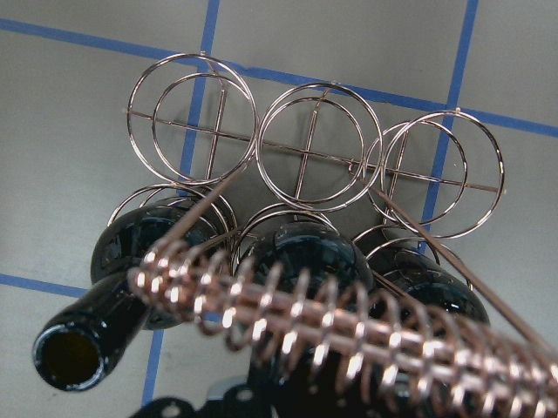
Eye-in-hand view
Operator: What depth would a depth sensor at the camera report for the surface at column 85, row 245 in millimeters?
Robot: ~388 millimeters
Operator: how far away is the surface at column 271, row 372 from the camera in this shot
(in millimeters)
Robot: ~126 millimeters
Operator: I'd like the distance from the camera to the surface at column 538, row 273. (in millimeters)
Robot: ~397 millimeters
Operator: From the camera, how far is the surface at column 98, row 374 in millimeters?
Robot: ~137 millimeters
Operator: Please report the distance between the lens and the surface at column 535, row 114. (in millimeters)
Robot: ~383 millimeters
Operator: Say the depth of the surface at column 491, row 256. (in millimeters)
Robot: ~395 millimeters
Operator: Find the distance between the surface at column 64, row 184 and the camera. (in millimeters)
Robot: ~382 millimeters
